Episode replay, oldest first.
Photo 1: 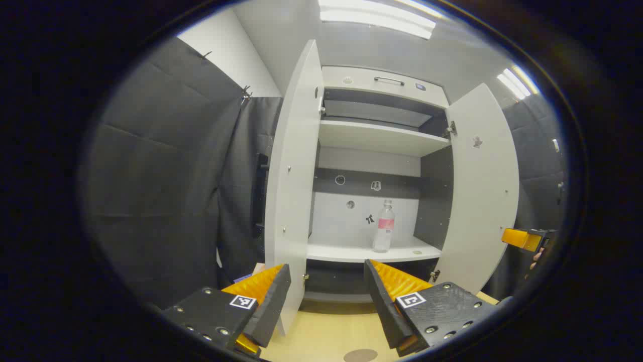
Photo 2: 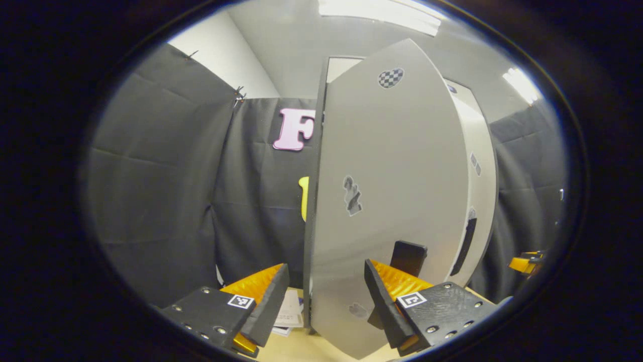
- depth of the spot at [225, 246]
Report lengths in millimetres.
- 727 millimetres
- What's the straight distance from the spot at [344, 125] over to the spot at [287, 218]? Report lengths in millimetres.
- 675 millimetres
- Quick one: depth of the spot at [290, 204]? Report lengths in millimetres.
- 838 millimetres
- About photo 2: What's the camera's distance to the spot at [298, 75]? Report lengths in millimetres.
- 1803 millimetres
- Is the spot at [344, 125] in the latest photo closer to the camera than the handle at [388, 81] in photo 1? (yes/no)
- yes
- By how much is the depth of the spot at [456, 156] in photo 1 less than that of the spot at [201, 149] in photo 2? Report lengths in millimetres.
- 268 millimetres
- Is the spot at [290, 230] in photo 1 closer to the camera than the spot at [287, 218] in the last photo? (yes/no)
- yes
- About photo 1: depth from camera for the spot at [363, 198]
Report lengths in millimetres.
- 718 millimetres
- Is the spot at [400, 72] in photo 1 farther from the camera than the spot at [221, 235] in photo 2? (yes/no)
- no
